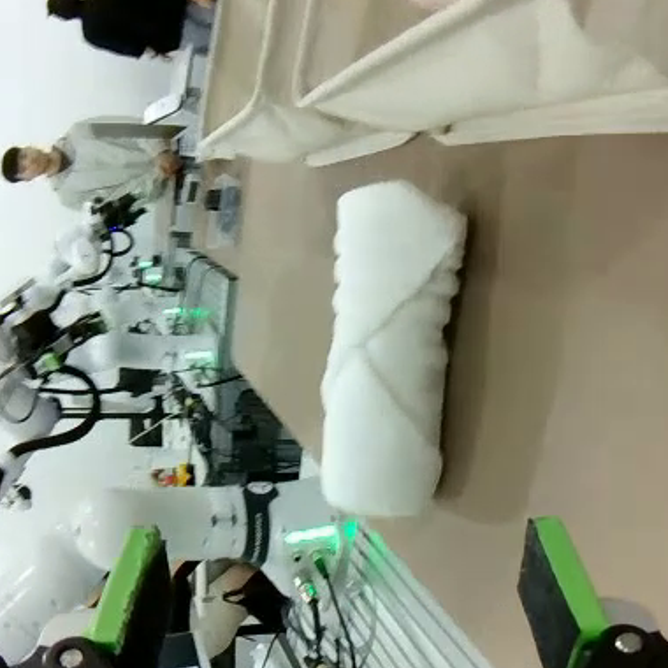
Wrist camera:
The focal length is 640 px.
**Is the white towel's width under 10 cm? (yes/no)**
Yes

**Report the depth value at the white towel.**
Approx. 38.6 cm

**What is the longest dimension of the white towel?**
Approx. 21.5 cm

